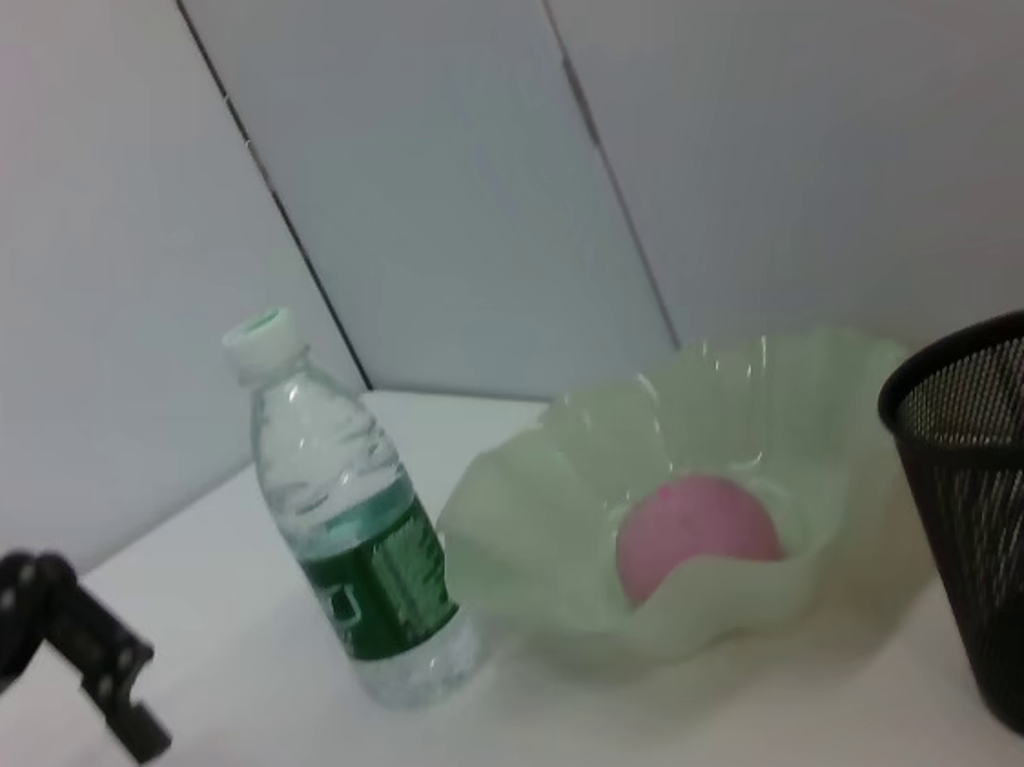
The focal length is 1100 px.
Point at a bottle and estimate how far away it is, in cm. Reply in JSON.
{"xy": [350, 538], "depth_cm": 45.2}
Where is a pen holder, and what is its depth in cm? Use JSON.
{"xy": [970, 492], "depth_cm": 29.5}
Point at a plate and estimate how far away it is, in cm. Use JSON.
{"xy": [514, 529], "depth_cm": 51.5}
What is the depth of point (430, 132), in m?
0.683
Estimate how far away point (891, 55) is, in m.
0.424
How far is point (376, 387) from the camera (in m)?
0.943
